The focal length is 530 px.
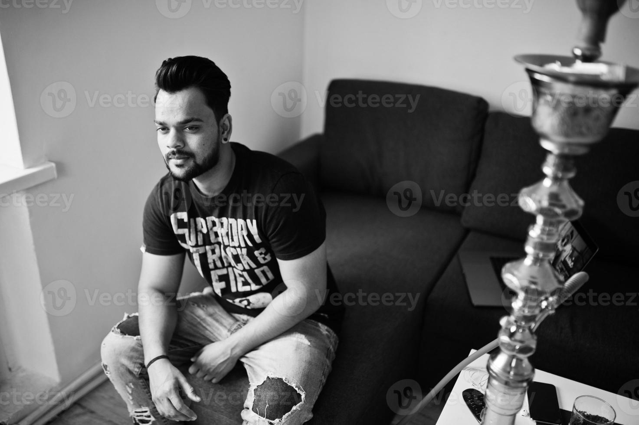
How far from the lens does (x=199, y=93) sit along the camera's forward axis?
4.13 feet

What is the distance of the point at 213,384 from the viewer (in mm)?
1328

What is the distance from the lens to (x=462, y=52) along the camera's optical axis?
2.27 m

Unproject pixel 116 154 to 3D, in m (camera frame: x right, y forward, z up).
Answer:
(-0.66, 1.73, 0.19)

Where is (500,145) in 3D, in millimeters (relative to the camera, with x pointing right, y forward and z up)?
(687, 2012, 254)

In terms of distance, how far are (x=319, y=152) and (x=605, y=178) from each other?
113 centimetres

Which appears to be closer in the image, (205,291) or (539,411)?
(539,411)

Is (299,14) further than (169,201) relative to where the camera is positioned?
Yes

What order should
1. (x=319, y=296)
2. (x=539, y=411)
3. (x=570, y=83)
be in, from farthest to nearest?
(x=319, y=296), (x=539, y=411), (x=570, y=83)

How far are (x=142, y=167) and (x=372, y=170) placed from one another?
942 millimetres

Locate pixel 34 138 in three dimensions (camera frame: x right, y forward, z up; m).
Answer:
(-0.78, 1.45, 0.20)

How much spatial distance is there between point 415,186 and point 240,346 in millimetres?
1153

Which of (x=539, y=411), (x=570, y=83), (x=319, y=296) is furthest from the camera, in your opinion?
(x=319, y=296)

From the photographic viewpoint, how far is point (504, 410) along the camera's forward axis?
0.81m

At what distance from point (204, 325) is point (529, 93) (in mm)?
1603

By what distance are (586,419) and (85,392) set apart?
152cm

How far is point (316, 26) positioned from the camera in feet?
8.38

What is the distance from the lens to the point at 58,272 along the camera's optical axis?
1620 mm

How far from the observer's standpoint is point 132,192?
72.1 inches

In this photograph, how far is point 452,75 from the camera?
2318mm

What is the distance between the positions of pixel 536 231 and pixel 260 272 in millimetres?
865

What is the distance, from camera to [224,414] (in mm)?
1279

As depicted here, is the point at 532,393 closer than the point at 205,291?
Yes
